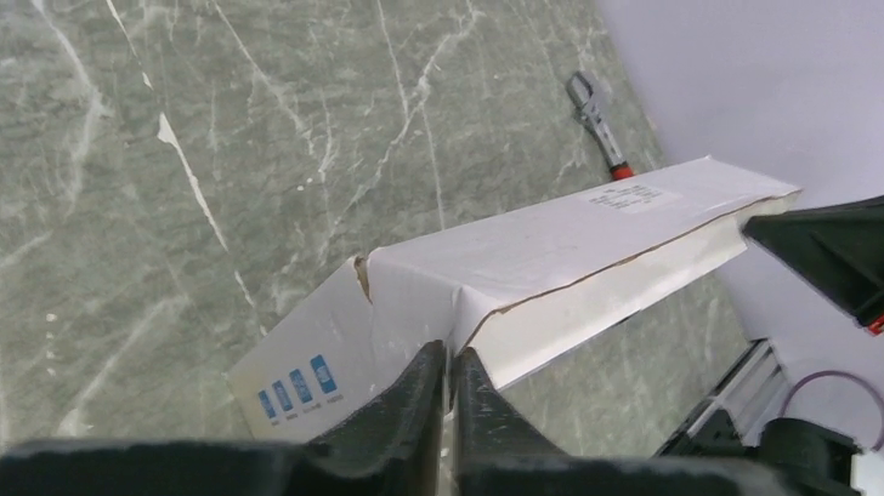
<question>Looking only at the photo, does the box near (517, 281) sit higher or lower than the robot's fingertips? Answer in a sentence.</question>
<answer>In the photo, the box near (517, 281) appears higher than the robot's fingertips.</answer>
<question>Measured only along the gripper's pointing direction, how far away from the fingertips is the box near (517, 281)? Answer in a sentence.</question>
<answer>It's 3.0 cm.</answer>
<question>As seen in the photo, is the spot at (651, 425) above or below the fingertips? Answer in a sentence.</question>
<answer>In the photo, the spot at (651, 425) is below the fingertips.</answer>
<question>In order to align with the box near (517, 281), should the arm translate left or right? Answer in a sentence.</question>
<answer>I'm going with right.</answer>
